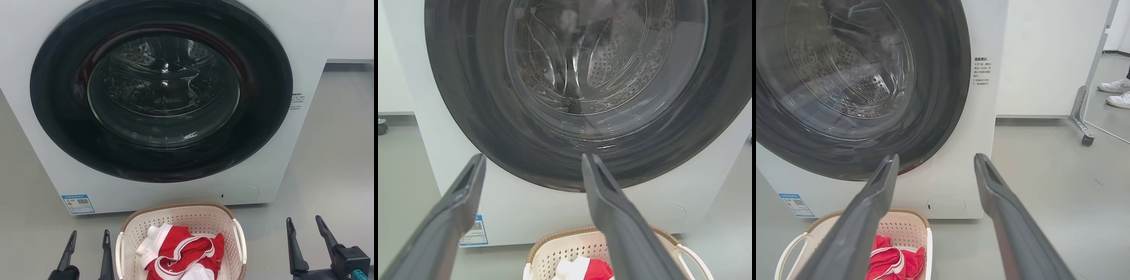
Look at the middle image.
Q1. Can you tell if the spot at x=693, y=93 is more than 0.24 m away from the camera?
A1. Yes

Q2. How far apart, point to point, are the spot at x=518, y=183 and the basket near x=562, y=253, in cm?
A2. 17.4 cm

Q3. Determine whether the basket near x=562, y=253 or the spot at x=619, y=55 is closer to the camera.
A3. The spot at x=619, y=55

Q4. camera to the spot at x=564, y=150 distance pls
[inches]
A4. 16.5 in

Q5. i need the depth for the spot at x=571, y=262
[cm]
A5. 49.0 cm

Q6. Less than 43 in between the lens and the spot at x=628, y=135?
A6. Yes

